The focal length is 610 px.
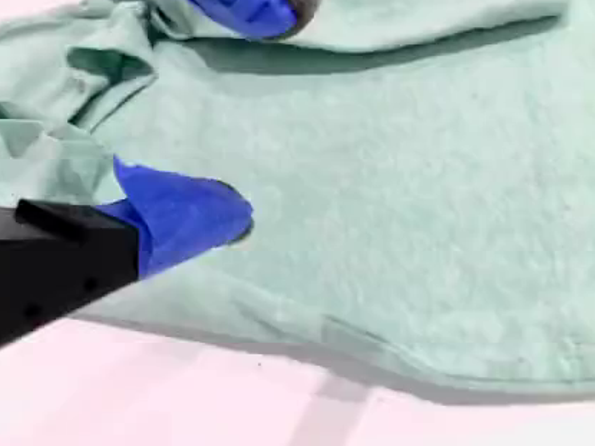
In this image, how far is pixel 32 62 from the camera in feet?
0.808

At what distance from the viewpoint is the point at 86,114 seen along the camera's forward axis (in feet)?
0.778

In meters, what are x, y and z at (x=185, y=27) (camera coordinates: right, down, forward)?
(-0.043, -0.083, 0.235)

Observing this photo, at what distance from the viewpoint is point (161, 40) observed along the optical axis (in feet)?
0.793

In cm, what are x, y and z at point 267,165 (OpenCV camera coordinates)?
(-1.0, -2.1, 20.4)

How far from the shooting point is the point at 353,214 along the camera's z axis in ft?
0.613

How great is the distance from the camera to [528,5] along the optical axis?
192 millimetres

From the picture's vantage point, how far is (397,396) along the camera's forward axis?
0.169 metres

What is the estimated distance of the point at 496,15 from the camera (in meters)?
0.195

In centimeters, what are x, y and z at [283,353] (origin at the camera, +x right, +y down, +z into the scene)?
(-0.4, 4.3, 18.8)

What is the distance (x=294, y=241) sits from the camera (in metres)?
0.190

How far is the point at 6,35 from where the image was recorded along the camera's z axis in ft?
0.833
